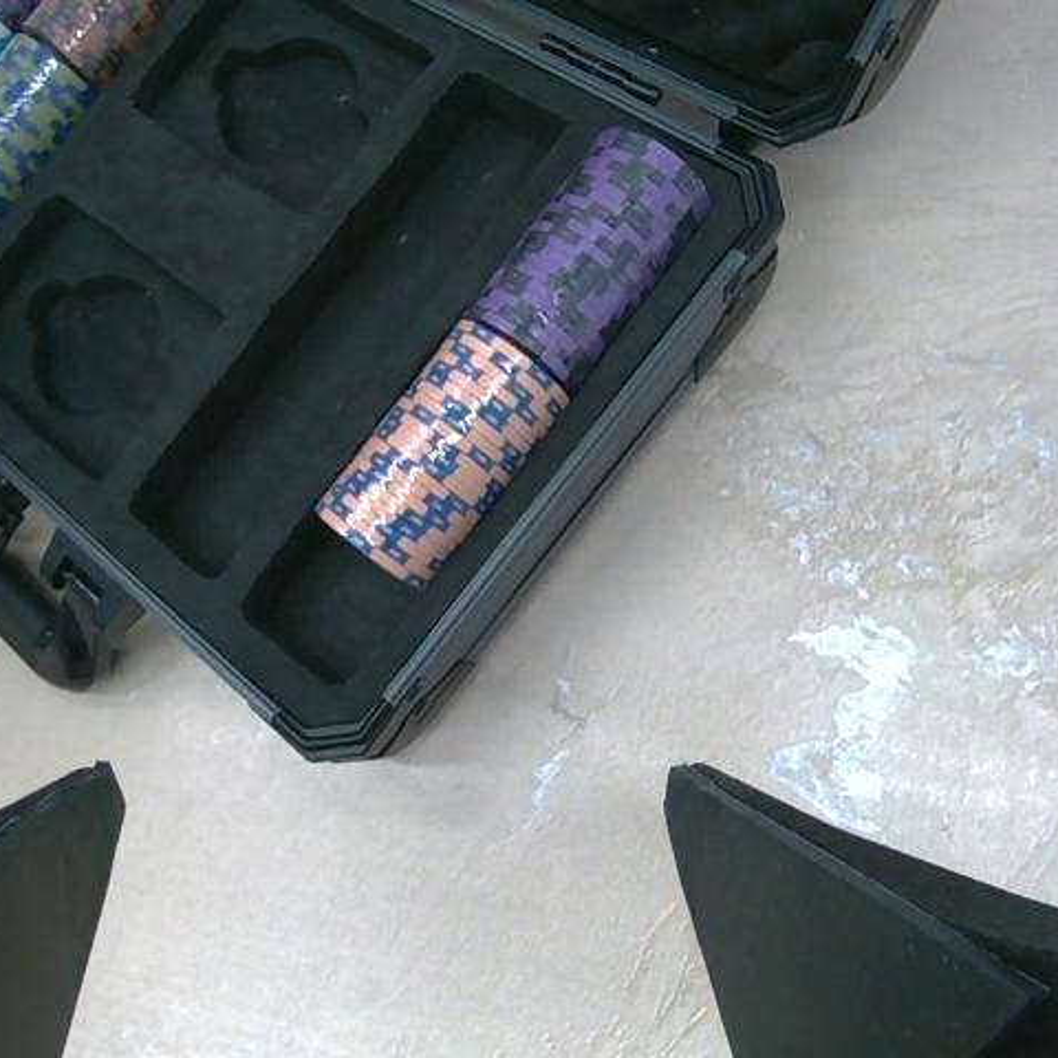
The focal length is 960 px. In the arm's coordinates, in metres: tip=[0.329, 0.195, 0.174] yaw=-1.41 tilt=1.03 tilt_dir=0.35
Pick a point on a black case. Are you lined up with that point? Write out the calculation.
Black case: pixel (316, 159)
Spot straight below the gripper: (553, 788)
Error right in the image ≈ -0.063 m
Error up in the image ≈ 0.208 m
Image right, in the arm's axes = (cos(yaw), sin(yaw)) = (cos(-1.41), sin(-1.41)) = (0.160, -0.987)
Image up, in the arm's axes = (-sin(yaw), cos(yaw)) = (0.987, 0.160)
Move = error right × image right + error up × image up = -0.063 × (0.160, -0.987) + 0.208 × (0.987, 0.160) = (0.195, 0.095) m
Target = tip + move = (0.329, 0.195) + (0.195, 0.095) = (0.524, 0.290) m
Distance to move = √(0.195² + 0.095²) = 0.217 m
Lined up (within 0.02 m)? 0.217 ≥ 0.02, so no
